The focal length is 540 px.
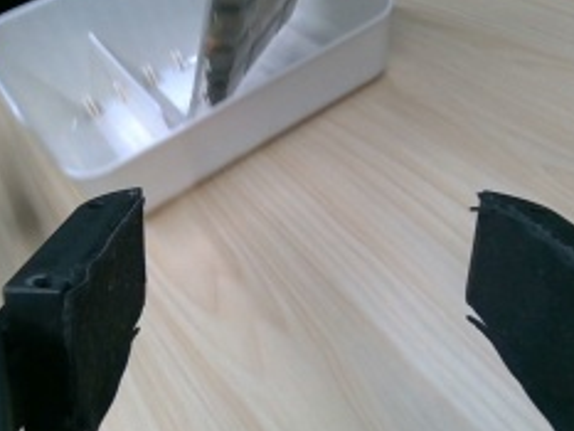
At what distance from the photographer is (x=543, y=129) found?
298 millimetres

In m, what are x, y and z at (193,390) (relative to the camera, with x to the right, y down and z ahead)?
(-0.042, 0.077, 0.241)

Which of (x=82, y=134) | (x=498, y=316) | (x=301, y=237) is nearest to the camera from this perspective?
(x=498, y=316)

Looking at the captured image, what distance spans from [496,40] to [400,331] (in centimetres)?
22.0

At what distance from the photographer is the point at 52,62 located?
1.166 ft

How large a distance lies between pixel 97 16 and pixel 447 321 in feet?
0.984

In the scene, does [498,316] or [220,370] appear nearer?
[498,316]

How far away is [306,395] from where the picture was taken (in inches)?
9.04

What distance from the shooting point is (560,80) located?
32.0cm

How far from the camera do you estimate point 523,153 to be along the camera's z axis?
0.951ft

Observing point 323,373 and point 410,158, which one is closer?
point 323,373

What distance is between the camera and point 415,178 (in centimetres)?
29.3

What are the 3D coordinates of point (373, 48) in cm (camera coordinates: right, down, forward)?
(5.3, -10.4, 32.8)

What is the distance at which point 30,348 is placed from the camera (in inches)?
2.60

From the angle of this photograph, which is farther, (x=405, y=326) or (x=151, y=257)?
(x=151, y=257)

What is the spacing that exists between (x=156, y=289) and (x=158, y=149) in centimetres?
7.4

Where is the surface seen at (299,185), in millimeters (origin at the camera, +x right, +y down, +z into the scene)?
(7, -17, 306)

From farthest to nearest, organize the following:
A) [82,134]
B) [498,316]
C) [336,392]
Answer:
[82,134], [336,392], [498,316]

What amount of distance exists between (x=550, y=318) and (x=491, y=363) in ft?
0.508

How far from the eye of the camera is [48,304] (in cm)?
6.4

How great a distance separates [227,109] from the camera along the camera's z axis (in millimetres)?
291

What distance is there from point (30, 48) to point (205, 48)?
151 millimetres

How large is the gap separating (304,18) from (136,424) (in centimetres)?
31.2
